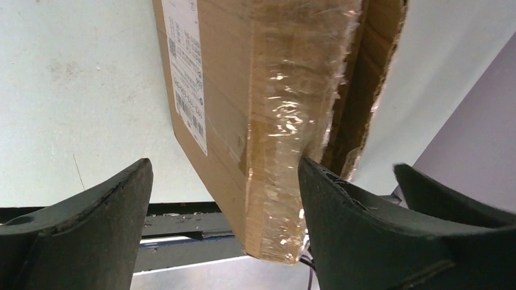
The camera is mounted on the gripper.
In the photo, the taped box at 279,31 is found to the right of the gripper.
